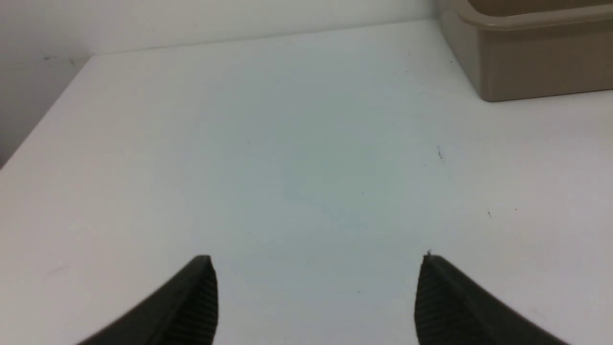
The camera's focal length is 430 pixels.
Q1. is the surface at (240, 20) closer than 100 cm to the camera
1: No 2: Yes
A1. 2

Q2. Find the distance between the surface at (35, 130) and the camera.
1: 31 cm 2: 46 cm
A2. 2

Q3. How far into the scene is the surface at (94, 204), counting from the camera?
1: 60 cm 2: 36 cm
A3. 2

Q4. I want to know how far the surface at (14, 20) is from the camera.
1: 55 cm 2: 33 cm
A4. 1

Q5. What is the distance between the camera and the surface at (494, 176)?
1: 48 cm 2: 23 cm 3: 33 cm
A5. 3

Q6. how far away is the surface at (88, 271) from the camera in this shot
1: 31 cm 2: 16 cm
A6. 1

